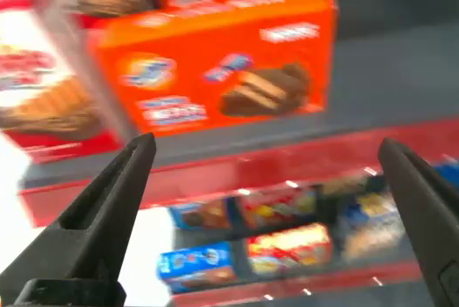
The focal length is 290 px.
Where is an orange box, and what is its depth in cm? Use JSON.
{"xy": [215, 64], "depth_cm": 22.4}
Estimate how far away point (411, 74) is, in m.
0.294
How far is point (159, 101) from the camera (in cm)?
24.9
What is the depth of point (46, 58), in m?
0.202
